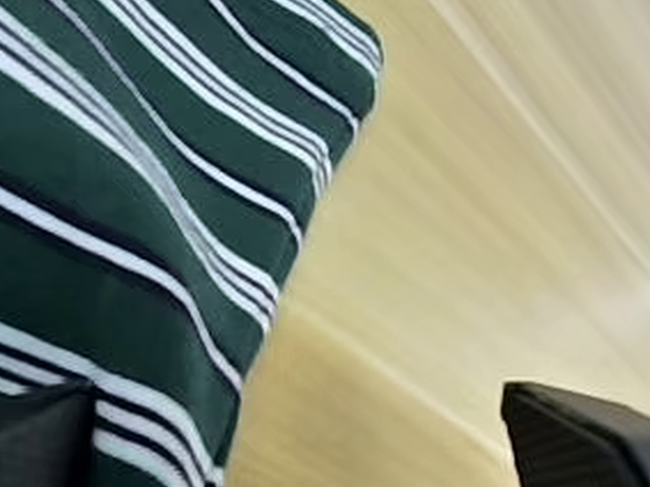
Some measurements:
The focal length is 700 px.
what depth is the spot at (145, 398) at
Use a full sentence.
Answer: The spot at (145, 398) has a depth from the camera of 9 centimeters.
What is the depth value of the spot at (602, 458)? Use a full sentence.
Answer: The spot at (602, 458) is at a depth of 7 centimeters.
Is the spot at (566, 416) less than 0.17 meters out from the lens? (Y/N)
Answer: Y
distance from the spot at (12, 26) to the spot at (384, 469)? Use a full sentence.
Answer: In the real scene, the spot at (12, 26) and the spot at (384, 469) are separated by 11 centimeters, point to point.
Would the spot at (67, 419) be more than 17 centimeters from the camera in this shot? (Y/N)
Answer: N
